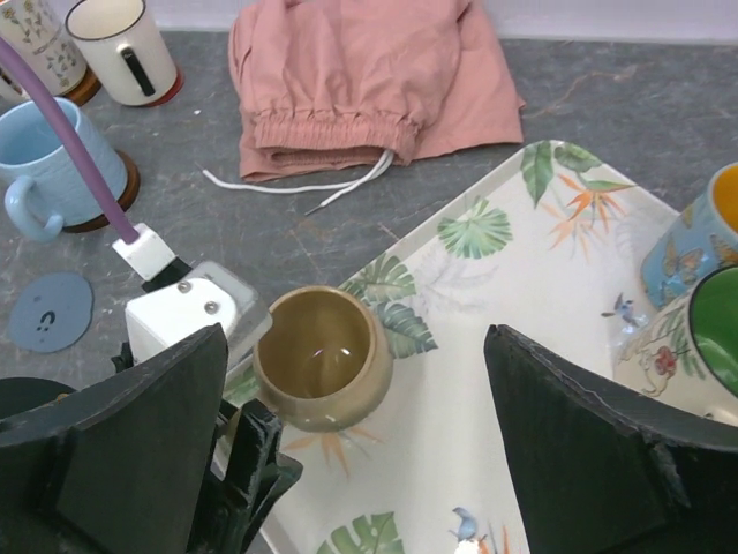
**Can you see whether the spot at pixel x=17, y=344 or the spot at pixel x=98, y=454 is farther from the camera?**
the spot at pixel x=17, y=344

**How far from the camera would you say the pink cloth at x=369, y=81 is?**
approx. 49.4 cm

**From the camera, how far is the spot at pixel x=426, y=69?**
approx. 51.0 cm

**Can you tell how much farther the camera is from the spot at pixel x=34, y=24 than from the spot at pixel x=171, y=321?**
approx. 31.9 cm

